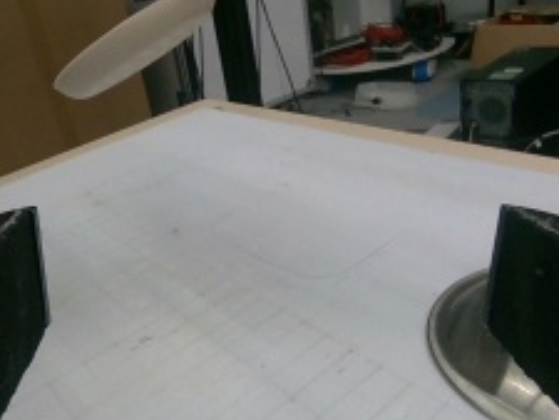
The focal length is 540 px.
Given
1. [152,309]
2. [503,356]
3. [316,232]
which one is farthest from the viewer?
[316,232]

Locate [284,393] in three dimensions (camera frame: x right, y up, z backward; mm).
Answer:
(2, -98, -288)

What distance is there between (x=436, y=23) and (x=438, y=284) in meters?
3.302

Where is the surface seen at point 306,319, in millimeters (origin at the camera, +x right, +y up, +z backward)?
(16, -69, -342)

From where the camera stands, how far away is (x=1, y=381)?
75 millimetres

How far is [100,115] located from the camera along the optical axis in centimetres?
215.9

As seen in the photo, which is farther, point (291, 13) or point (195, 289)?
point (291, 13)

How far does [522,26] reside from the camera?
8.336ft

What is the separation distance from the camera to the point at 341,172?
535mm

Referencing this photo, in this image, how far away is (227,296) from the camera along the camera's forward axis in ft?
1.227

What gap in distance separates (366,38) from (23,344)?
3336 millimetres

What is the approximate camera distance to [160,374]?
31.3cm

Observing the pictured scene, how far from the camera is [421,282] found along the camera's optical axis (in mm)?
360

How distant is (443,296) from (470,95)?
1.560 m

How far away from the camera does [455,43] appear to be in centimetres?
326.0

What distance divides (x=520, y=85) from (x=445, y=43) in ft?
5.207

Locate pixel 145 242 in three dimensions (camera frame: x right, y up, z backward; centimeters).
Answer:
(-11.9, -2.9, -46.7)

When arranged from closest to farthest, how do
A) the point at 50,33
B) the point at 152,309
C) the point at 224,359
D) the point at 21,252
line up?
1. the point at 21,252
2. the point at 224,359
3. the point at 152,309
4. the point at 50,33

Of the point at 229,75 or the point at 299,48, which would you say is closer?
the point at 229,75

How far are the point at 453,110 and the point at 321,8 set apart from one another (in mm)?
1190

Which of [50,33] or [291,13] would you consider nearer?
[50,33]

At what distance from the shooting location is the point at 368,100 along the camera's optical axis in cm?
289.7

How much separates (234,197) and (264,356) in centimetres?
23.3
